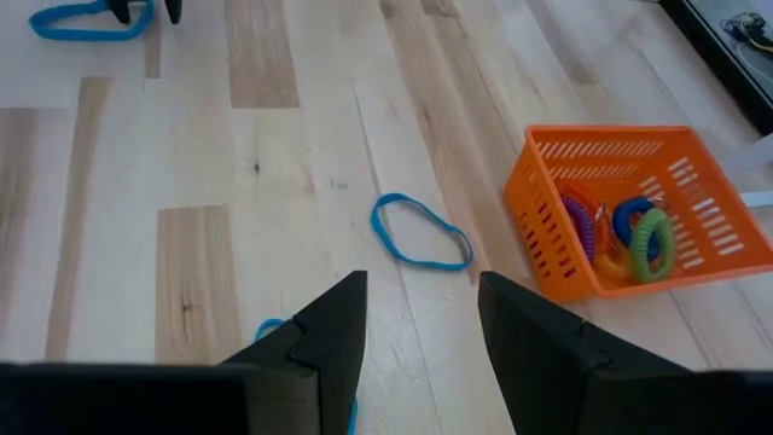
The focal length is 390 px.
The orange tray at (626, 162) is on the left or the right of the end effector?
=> With the gripper as reference, the orange tray at (626, 162) sits to the right.
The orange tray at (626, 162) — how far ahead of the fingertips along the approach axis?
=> Along the tool axis, the orange tray at (626, 162) sits beyond the tool tip by 0.200 meters.
